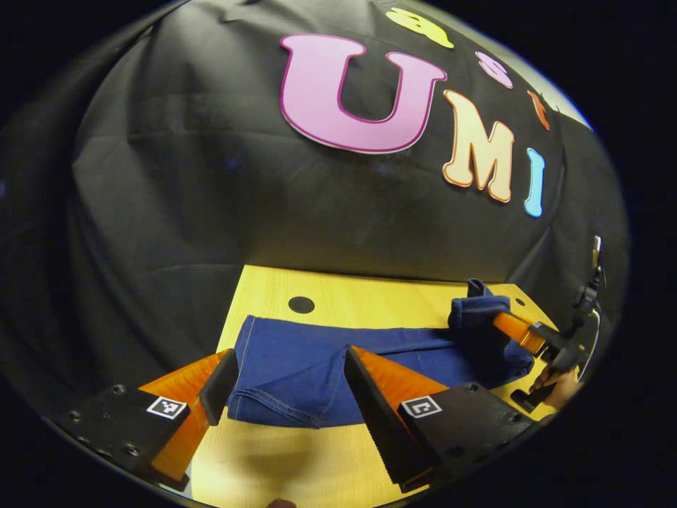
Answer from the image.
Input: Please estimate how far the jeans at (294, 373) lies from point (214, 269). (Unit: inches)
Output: 14.2 inches or so.
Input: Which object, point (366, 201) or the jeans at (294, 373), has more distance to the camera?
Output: The farther one is point (366, 201).
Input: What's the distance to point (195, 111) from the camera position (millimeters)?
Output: Somewhere near 265 millimeters.
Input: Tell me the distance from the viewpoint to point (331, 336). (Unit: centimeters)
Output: That's 37.0 centimeters.
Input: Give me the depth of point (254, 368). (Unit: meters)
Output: Close to 0.265 meters.
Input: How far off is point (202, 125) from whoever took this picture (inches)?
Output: Maybe 11.4 inches.
